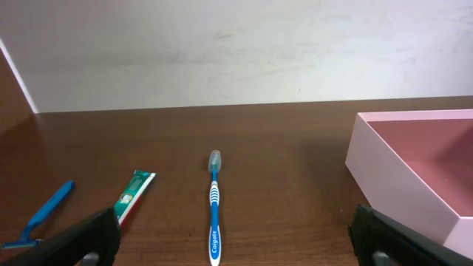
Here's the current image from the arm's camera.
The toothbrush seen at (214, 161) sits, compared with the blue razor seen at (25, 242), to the right in the photo.
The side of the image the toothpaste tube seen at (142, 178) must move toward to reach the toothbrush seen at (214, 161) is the right.
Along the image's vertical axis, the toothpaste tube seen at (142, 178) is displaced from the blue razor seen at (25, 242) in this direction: up.
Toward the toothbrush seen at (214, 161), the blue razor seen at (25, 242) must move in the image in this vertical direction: up.
